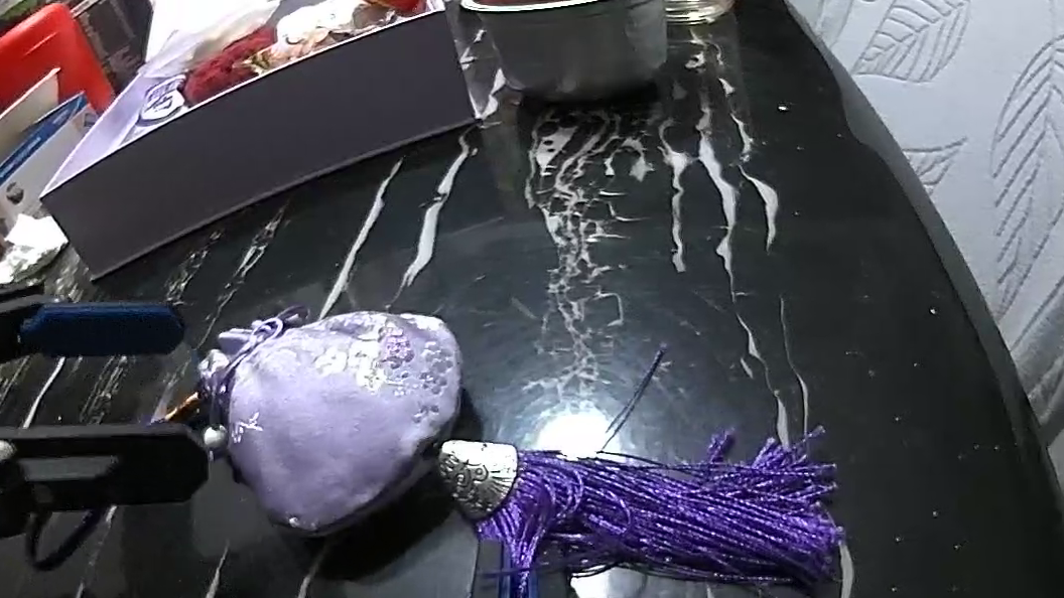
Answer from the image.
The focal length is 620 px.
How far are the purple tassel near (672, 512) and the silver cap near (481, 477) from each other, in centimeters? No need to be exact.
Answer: 4 cm
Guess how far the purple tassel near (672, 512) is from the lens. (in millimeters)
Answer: 128 mm
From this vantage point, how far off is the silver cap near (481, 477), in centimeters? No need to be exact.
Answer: 14 cm
